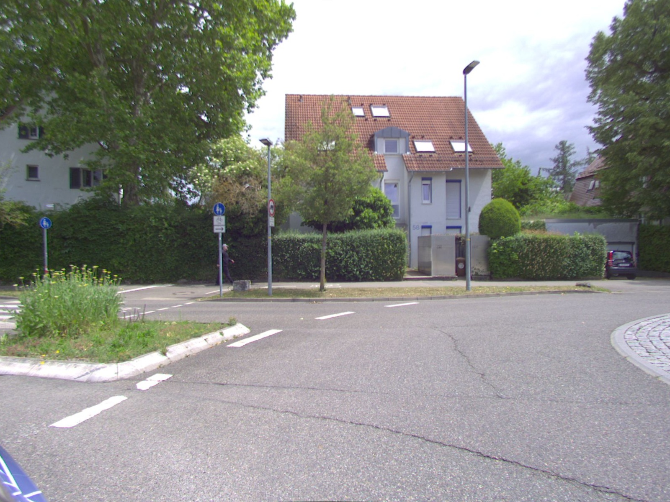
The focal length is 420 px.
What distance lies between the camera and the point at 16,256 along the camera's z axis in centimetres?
1779

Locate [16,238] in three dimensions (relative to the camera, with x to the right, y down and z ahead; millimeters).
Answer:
(-13540, -528, 17569)

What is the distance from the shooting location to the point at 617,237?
26.0m

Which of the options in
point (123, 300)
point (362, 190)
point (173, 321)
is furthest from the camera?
point (362, 190)

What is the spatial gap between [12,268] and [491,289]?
66.1 feet

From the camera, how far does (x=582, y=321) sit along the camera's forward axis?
898 cm

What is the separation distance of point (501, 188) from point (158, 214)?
32.0 metres

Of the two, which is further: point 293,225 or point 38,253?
point 293,225

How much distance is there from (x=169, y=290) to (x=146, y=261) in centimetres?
271

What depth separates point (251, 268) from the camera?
18.7 meters

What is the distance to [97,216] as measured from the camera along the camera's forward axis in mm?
17860

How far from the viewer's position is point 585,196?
118ft

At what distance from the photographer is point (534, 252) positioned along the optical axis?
778 inches

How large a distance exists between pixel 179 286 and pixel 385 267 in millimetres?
9218

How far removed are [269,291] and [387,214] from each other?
810cm

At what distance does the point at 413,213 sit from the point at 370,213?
494 cm

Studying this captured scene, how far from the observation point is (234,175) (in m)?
17.7

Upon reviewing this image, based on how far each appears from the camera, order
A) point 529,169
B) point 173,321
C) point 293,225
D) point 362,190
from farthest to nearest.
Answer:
point 529,169
point 293,225
point 362,190
point 173,321

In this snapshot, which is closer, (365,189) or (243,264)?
(365,189)

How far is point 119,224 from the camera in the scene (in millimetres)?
17981

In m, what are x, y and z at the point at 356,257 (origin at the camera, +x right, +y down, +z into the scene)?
(0.95, 0.30, 18.98)

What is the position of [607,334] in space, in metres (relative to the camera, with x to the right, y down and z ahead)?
(4.77, 1.42, 7.38)

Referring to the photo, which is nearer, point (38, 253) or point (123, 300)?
point (123, 300)
